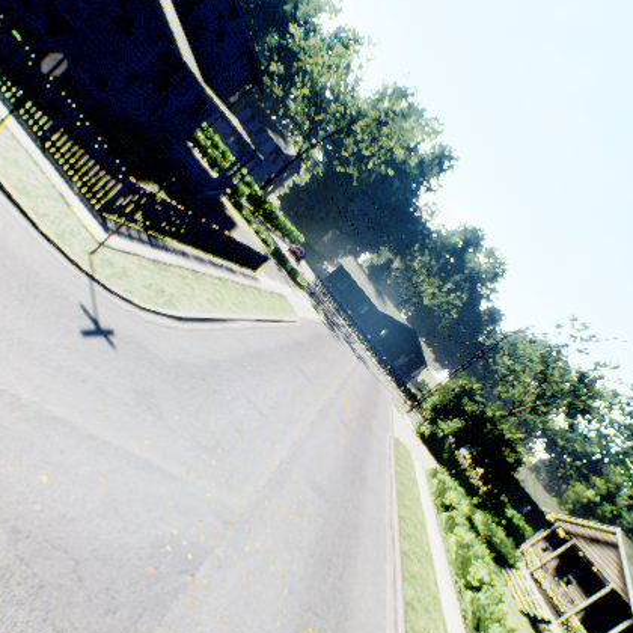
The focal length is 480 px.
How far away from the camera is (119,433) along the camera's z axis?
22.9ft

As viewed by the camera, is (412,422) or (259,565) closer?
(259,565)

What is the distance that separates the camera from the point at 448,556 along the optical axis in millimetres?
18439

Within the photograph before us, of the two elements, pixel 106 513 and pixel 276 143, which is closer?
pixel 106 513

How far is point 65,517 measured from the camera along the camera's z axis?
16.9 ft

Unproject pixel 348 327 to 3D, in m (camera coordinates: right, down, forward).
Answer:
(4.03, 1.61, 60.02)

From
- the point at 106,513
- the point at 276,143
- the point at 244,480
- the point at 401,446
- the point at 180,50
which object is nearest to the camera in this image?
the point at 106,513

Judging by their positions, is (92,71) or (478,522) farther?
(478,522)

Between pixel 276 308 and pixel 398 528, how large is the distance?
43.8ft

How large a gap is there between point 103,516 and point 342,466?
1071 centimetres

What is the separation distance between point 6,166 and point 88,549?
8391 millimetres

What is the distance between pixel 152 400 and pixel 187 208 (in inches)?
703

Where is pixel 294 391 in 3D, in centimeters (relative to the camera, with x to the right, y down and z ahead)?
(-78, 271, 1705)

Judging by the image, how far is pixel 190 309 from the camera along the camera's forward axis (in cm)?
1344

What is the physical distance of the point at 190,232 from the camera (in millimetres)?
17749

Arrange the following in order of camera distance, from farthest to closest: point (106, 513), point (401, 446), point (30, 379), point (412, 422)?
1. point (412, 422)
2. point (401, 446)
3. point (30, 379)
4. point (106, 513)

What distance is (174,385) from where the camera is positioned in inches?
376

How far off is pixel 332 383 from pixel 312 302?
20324 mm

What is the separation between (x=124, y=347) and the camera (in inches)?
353

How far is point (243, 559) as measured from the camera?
23.8 ft

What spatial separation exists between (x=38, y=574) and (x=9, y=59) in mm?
13922

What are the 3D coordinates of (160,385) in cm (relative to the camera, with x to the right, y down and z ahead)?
(-294, 132, 908)

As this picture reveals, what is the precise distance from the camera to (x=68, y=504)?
531cm
